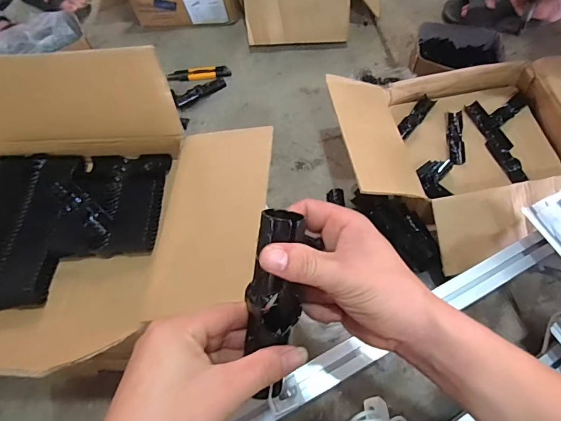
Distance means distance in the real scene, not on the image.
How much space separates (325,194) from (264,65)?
40.0 centimetres

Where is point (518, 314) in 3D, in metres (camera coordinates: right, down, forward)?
(0.422, 0.183, 0.683)

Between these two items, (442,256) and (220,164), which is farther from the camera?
(442,256)

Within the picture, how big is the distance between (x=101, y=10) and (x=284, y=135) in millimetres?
760

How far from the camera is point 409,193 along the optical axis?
2.090 ft

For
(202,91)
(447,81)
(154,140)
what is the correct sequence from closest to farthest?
1. (154,140)
2. (447,81)
3. (202,91)

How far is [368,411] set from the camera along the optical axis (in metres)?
0.609

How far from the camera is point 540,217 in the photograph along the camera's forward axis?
550mm

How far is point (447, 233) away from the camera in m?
0.659

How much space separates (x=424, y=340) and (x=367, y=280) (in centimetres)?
5.7

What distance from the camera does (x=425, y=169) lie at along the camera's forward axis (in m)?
0.705

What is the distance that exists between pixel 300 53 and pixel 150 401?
0.949m

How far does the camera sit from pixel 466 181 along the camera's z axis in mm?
721

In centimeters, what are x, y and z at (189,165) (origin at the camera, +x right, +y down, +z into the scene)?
(-11.9, -6.1, 53.7)

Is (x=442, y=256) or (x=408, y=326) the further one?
(x=442, y=256)

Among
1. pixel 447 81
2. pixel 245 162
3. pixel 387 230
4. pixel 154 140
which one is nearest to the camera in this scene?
pixel 245 162

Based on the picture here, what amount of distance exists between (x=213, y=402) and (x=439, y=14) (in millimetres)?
1141

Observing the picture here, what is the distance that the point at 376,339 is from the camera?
28.1cm

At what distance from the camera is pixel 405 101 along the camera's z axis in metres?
0.836

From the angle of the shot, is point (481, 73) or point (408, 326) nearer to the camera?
point (408, 326)

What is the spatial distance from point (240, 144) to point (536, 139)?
2.039ft

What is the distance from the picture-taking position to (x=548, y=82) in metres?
0.737

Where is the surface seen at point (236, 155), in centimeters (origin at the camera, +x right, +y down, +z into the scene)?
(-5.6, -7.4, 53.2)
